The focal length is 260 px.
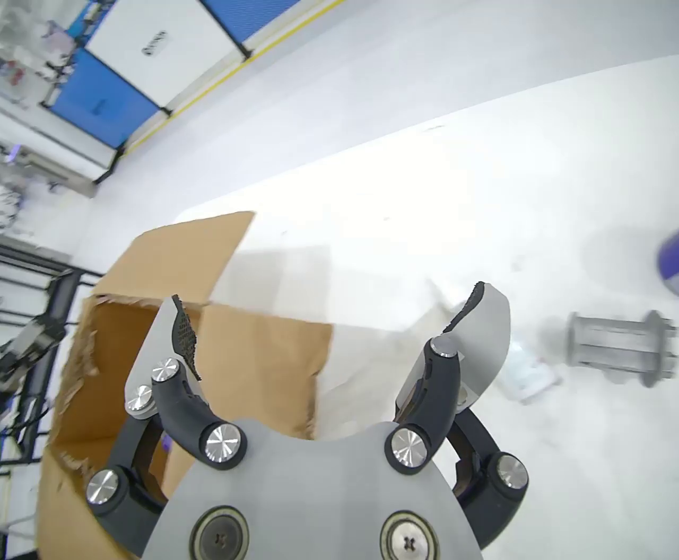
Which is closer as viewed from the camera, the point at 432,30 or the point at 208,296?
the point at 208,296

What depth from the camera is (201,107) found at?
2661 mm

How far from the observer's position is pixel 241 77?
2.395m

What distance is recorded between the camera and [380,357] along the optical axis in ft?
0.980

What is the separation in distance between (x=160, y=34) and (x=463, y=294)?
3.478m

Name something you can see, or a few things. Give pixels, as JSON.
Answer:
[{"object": "metal spool", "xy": [615, 342]}]

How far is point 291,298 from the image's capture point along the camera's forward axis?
39.5 centimetres

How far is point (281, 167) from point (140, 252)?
1.451 metres

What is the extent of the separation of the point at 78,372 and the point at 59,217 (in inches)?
197.76

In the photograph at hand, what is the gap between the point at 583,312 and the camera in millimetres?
211

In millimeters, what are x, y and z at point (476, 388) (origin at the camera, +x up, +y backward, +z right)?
(-38, -81, 51)

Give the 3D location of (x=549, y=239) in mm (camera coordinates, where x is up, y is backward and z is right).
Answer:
(35, -241, 232)

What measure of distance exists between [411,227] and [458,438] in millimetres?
280

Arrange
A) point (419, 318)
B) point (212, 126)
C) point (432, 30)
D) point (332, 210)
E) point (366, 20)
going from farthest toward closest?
point (212, 126), point (366, 20), point (432, 30), point (332, 210), point (419, 318)

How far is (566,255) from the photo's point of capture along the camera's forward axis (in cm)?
22.9

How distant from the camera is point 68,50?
2.476m

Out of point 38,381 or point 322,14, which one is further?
point 322,14

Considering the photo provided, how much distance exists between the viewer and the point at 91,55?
2.464 metres
